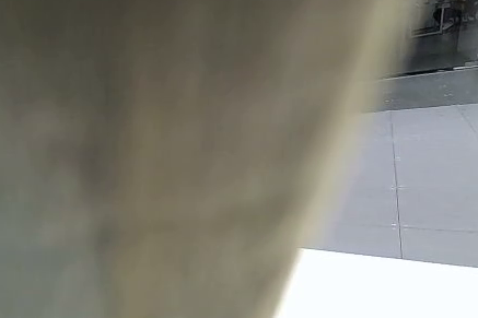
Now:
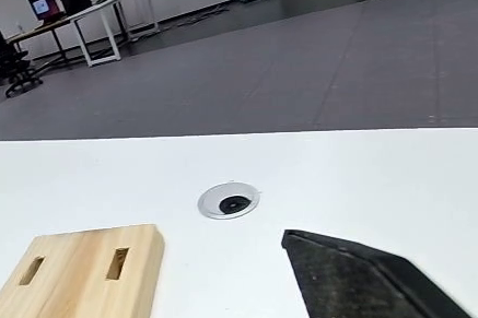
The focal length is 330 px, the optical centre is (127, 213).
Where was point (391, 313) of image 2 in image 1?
on the gripper
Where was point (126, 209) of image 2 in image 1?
hidden
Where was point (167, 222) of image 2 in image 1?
out of view
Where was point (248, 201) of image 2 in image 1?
hidden
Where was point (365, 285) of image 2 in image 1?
on the gripper
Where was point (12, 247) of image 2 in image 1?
out of view
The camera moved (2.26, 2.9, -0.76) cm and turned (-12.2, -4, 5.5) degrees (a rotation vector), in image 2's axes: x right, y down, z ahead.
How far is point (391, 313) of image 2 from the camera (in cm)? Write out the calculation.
Match in image 1: it moves with the camera, so can't triangulate
Depth by eye ≈ 6.0 cm
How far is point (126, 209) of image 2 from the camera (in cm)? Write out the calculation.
Match in image 1: hidden, so can't triangulate
Depth by eye ≈ 38.5 cm
